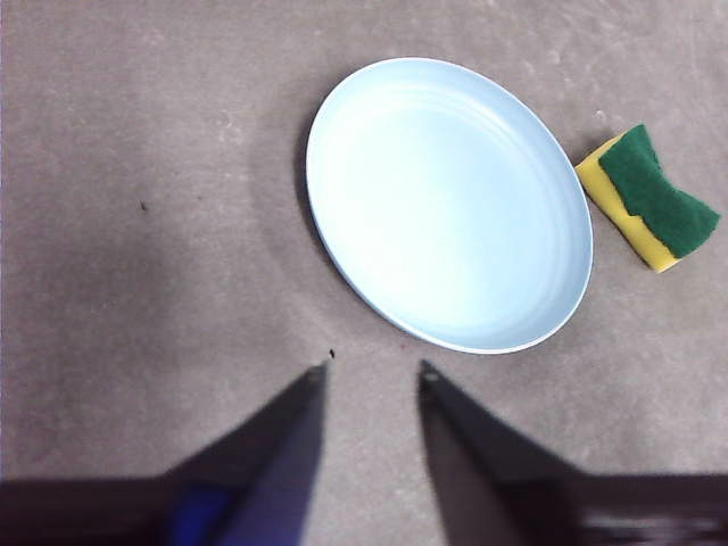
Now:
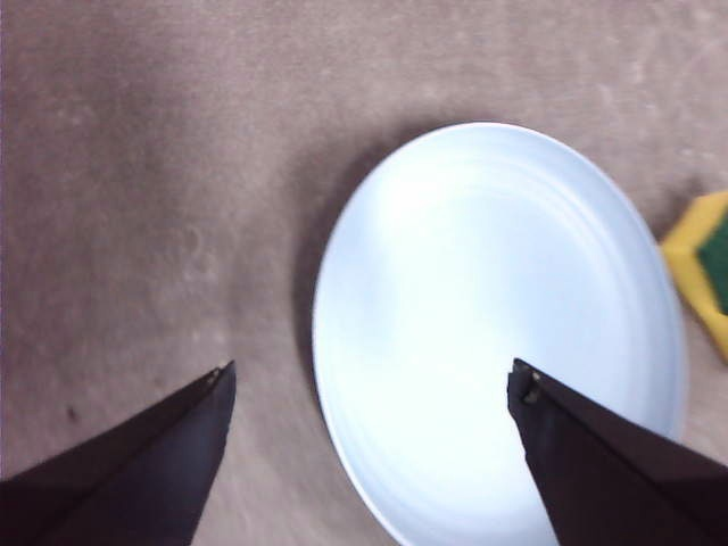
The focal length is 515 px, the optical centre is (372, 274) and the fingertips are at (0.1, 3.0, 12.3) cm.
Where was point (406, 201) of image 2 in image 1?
[373, 110]
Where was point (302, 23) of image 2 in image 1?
[301, 3]
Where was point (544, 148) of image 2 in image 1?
[476, 84]
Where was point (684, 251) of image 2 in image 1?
[592, 166]
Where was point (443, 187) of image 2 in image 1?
[401, 105]
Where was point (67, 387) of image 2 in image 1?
[141, 190]
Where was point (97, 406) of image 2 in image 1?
[160, 205]
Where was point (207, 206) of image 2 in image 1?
[236, 100]
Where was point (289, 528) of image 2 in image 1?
[290, 304]
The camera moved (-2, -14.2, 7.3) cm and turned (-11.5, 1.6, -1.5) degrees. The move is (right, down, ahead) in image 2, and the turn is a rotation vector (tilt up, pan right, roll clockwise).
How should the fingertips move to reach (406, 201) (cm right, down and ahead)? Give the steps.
In image 1: (373, 110)
Lens distortion: small
With the camera's turn undone = (373, 110) rotated by (11.5, -1.6, 1.5) degrees = (364, -14)
Shift in y = -14 - 201 = -215 px
Pixels from centre = -14 - 274 = -288 px
Depth = (focal length * move down - pixels from centre * move ahead) / shift = (515 * (-14.2) - (-288) * 7.3) / (-215) = (-7313 - (-2102.4)) / (-215) = -5210.6 / (-215) = 24.2 cm
Right of the camera = (x - centre x) * depth / focal length = (406 - 372) * 24.2 / 515 = 1.6 cm
Down from the camera = (y - centre y) * depth / focal length = (201 - 274) * 24.2 / 515 = -3.4 cm
From the fingertips = (right, down, depth) - fingertips = (1.6, -3.4, 24.2) - (0.1, 3.0, 12.3) = (1.5, -6.4, 11.9) cm
Between the fingers? no
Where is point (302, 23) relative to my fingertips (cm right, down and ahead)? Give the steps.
In image 1: (301, 3)
Lens distortion: small
With the camera's turn undone = (301, 3) rotated by (11.5, -1.6, 1.5) degrees = (285, -151)
Shift in y = -151 - 23 = -174 px
Pixels from centre = -151 - 274 = -425 px
Depth = (focal length * move down - pixels from centre * move ahead) / shift = (515 * (-14.2) - (-425) * 7.3) / (-174) = (-7313 - (-3102.5)) / (-174) = -4210.5 / (-174) = 24.2 cm
Right of the camera = (x - centre x) * depth / focal length = (302 - 372) * 24.2 / 515 = -3.3 cm
Down from the camera = (y - centre y) * depth / focal length = (23 - 274) * 24.2 / 515 = -11.8 cm
From the fingertips = (right, down, depth) - fingertips = (-3.3, -11.8, 24.2) - (0.1, 3.0, 12.3) = (-3.4, -14.8, 11.9) cm
Between the fingers? no
